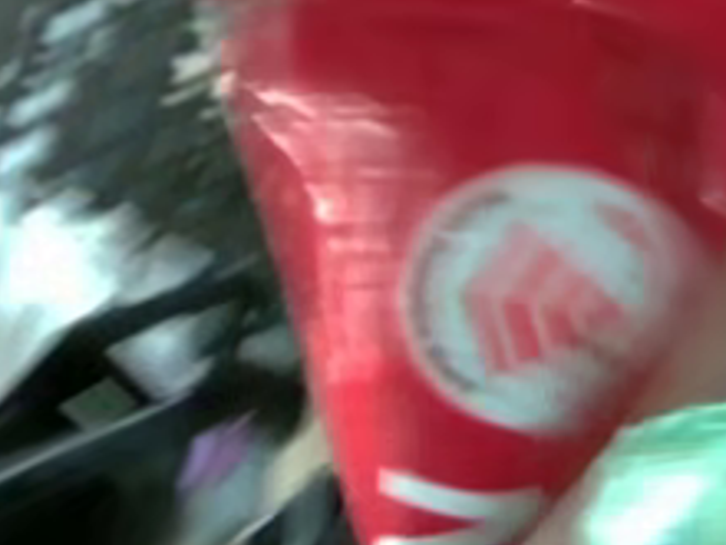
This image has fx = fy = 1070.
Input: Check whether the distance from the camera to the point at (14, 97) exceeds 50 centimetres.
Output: no
